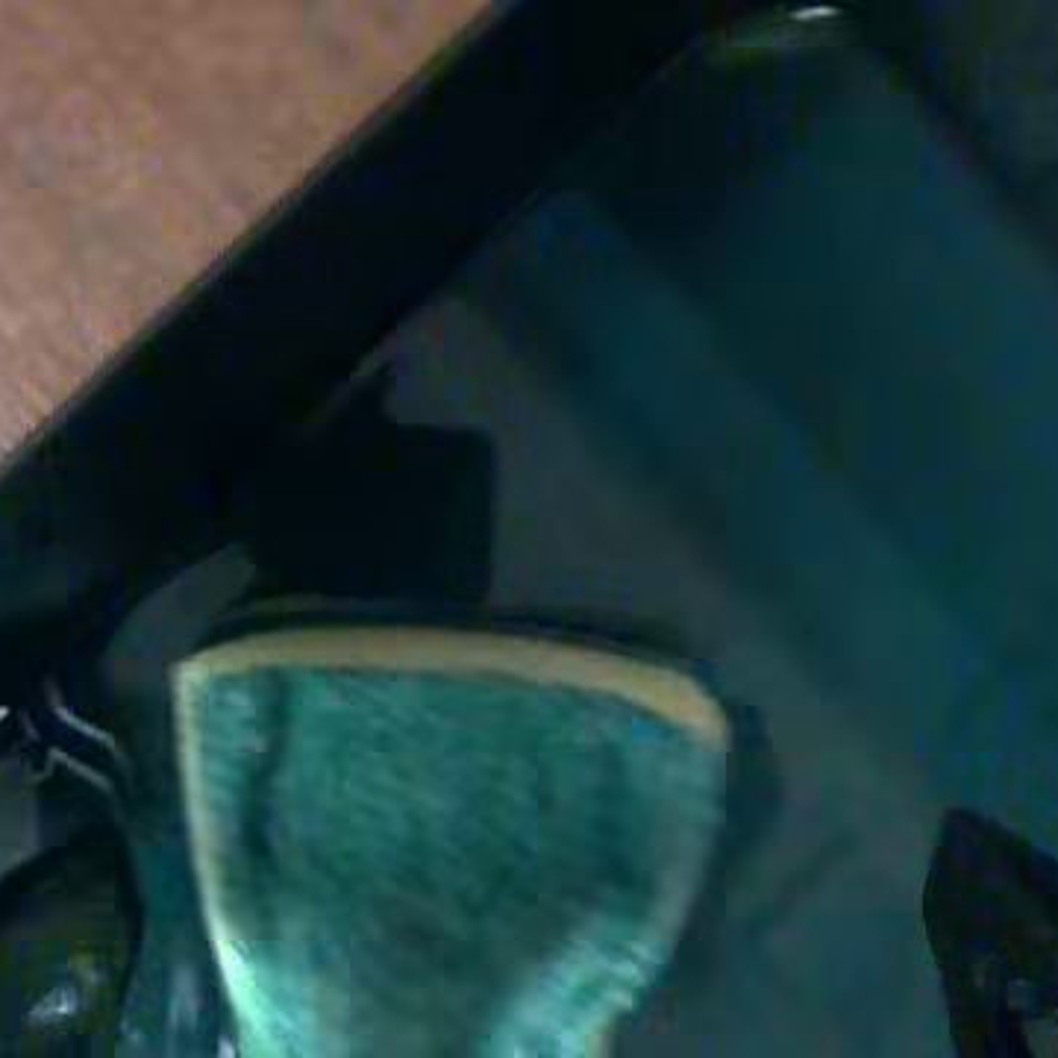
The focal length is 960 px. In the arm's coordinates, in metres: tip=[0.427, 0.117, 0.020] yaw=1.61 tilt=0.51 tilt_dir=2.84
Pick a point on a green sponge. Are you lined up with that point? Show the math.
Green sponge: pixel (451, 839)
Where the gripper would land: (517, 846)
Gap right in the picture ≈ -0.007 m
Gap up in the picture ≈ 0.001 m
Picture right, in the arm's axes = (cos(yaw), sin(yaw)) = (cos(1.61), sin(1.61)) = (-0.039, 0.999)
Picture up, in the arm's axes = (-sin(yaw), cos(yaw)) = (-0.999, -0.039)
Move = gap right × picture right + gap up × picture up = -0.007 × (-0.039, 0.999) + 0.001 × (-0.999, -0.039) = (-0.001, -0.007) m
Target = tip + move = (0.427, 0.117) + (-0.001, -0.007) = (0.426, 0.110) m
Length of the move = √((-0.001)² + (-0.007)²) = 0.007 m
Lined up (within 0.02 m)? 0.007 < 0.02, so yes
